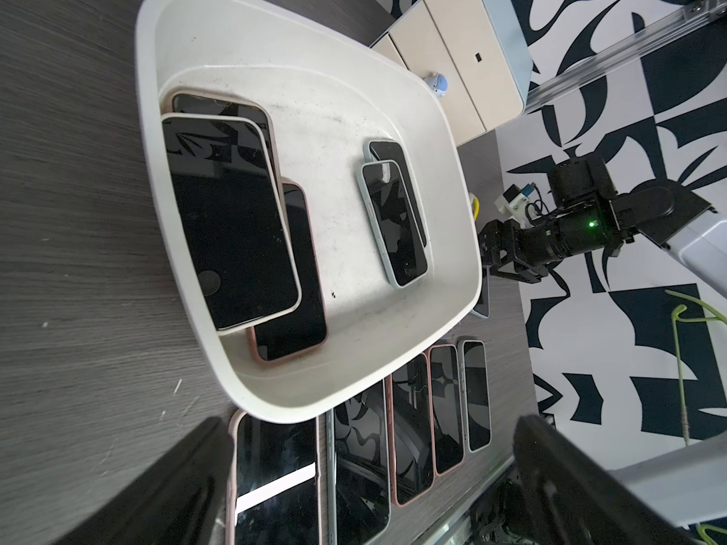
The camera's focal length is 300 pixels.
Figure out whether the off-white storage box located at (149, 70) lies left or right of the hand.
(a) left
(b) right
(a)
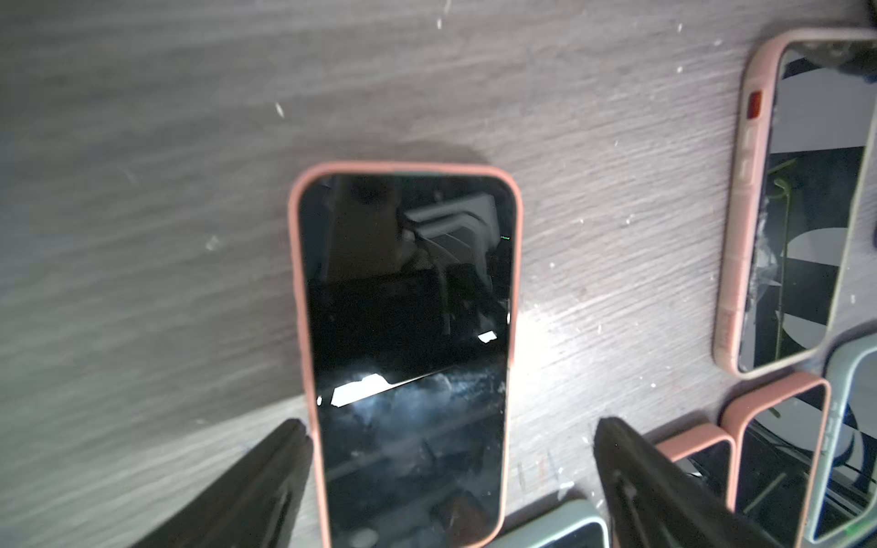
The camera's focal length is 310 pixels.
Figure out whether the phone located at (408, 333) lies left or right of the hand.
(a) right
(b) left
(b)
